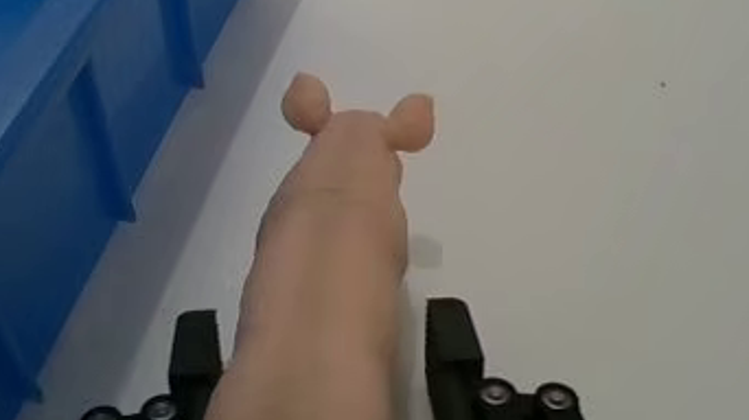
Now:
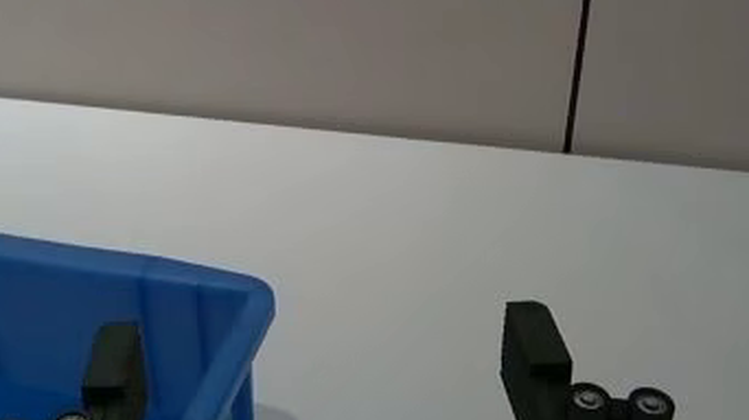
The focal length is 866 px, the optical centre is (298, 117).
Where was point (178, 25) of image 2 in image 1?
out of view
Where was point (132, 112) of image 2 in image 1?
out of view
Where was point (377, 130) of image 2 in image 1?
out of view
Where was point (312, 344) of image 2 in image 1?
out of view
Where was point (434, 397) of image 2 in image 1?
out of view
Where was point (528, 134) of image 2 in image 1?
out of view
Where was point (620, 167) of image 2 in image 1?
out of view
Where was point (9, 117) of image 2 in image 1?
out of view
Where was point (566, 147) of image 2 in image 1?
out of view
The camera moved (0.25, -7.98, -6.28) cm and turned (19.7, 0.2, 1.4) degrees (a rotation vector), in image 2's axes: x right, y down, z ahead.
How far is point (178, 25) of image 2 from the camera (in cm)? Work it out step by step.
Same point in image 1: out of view, so can't triangulate
Depth ≈ 58.0 cm
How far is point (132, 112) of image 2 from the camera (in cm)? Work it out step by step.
Same point in image 1: out of view, so can't triangulate
Depth ≈ 60.1 cm
